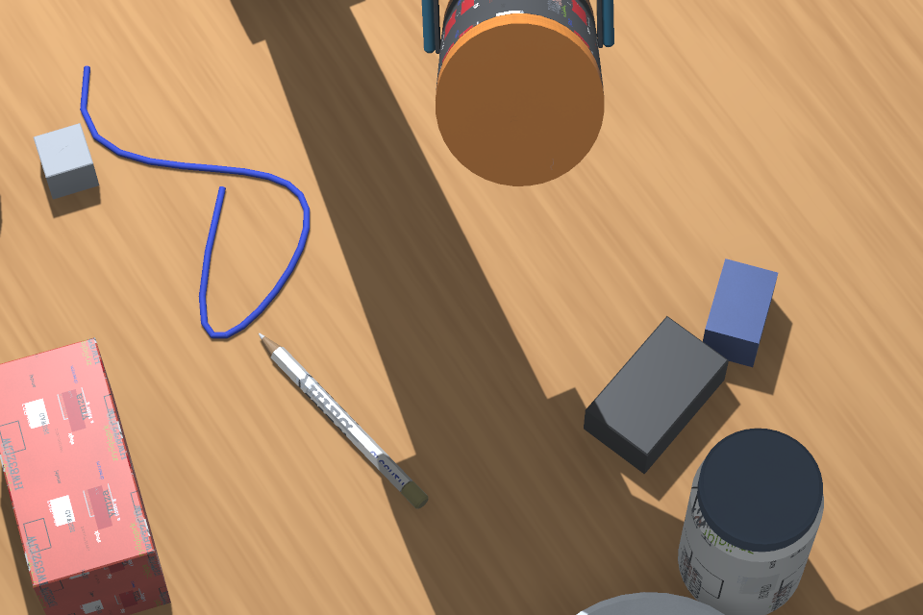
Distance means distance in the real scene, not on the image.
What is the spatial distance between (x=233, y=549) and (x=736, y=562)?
26.8 centimetres

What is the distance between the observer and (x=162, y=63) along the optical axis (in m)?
1.482

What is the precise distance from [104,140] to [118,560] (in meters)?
0.283

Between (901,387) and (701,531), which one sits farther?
(901,387)

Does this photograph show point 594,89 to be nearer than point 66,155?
Yes

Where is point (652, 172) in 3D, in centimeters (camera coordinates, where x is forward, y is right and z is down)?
(145.2, 10.5, -7.4)

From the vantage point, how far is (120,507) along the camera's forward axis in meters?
1.287

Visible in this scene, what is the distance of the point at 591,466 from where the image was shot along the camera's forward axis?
1379 millimetres

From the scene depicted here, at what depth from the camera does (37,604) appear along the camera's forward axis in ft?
4.424

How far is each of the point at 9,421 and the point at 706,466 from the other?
1.132 ft

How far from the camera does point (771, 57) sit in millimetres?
1482

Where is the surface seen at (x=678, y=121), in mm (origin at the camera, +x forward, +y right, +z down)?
(1465, 121, -103)

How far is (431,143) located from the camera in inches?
57.48

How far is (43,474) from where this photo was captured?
4.248 feet

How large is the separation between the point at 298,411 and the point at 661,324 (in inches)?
7.76

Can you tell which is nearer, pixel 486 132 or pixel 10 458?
pixel 486 132

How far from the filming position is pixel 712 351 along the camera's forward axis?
4.517 ft

